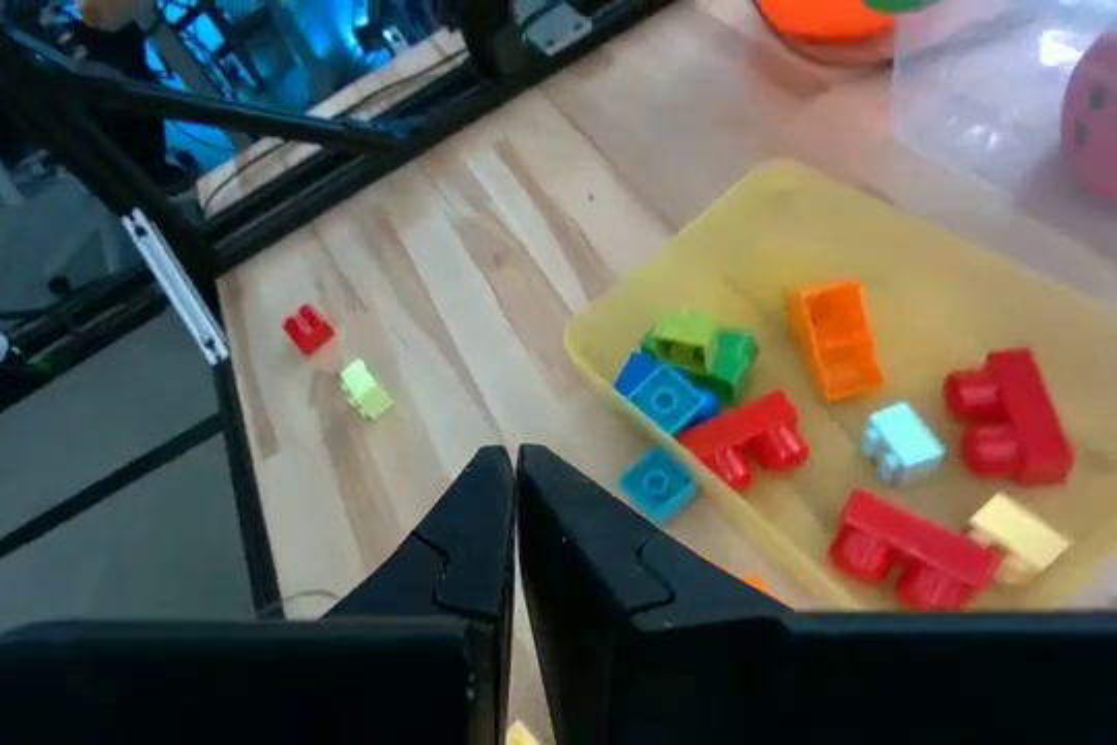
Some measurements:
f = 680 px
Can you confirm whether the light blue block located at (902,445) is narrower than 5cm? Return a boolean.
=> True
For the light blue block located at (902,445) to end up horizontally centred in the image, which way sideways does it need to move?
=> left
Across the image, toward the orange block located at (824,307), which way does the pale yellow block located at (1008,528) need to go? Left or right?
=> left
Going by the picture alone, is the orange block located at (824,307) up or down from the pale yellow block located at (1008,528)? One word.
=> up
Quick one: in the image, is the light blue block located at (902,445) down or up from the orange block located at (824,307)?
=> down
